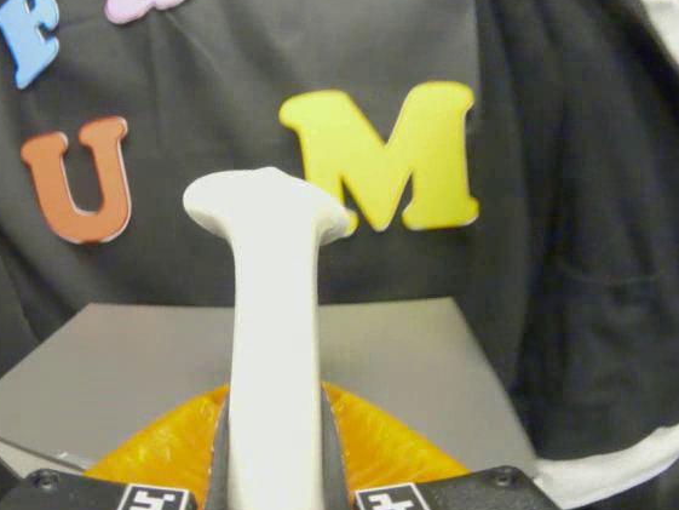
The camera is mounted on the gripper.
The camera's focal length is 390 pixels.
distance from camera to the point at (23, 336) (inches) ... 29.4
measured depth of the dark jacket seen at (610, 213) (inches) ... 9.9
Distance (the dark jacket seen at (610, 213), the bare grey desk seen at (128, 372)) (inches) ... 18.8
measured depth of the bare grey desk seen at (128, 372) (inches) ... 13.7
